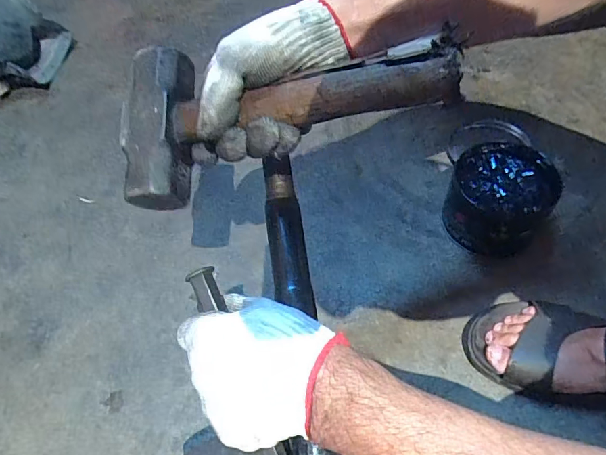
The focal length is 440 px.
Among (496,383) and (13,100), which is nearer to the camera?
(496,383)

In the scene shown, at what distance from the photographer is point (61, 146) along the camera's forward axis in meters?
0.785

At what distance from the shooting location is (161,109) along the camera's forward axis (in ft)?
1.113

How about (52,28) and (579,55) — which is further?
(52,28)

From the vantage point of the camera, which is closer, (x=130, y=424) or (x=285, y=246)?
(x=285, y=246)

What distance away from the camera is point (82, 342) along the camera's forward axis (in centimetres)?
56.1

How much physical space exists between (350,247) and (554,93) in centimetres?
49.4

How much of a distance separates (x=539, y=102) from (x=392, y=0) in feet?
1.886

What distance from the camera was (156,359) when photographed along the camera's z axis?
21.14 inches

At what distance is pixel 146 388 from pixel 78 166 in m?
0.423

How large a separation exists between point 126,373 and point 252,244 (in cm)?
22.7

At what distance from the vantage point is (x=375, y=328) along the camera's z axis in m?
0.530

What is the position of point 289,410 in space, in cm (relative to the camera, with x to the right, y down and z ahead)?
(-0.9, 12.0, 28.8)

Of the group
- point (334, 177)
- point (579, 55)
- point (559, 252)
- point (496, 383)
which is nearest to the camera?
point (496, 383)

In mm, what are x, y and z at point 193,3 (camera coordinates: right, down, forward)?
(-268, -549, 1087)

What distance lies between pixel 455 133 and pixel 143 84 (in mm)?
512

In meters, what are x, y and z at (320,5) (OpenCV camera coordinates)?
(0.012, -0.148, 0.293)

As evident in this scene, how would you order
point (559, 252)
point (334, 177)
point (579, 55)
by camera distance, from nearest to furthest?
point (559, 252)
point (334, 177)
point (579, 55)

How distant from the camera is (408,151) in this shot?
70.0 centimetres

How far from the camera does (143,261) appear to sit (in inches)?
24.48

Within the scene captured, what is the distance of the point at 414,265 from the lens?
0.579 meters

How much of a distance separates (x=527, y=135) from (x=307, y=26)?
0.534 metres

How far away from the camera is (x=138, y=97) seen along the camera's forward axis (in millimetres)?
351
